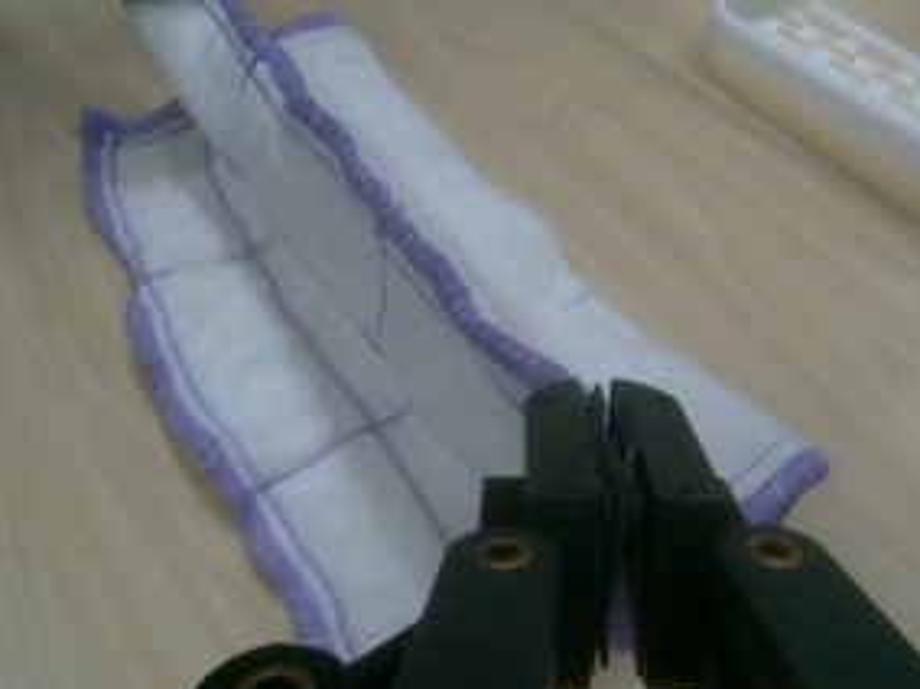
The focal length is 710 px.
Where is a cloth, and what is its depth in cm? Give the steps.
Location: (359, 303)
Opposite edges: (232, 506), (508, 203)
Size in the image = √((508 − 232)² + (506 − 203)²) = 410 px
Physical size ≈ 12.9 cm
Distance = focal length × physical size ÷ size in the image = 710 × 12.9 ÷ 410 = 22.3 cm
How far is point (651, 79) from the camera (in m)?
0.31
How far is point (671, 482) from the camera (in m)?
0.08
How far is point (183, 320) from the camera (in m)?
0.22
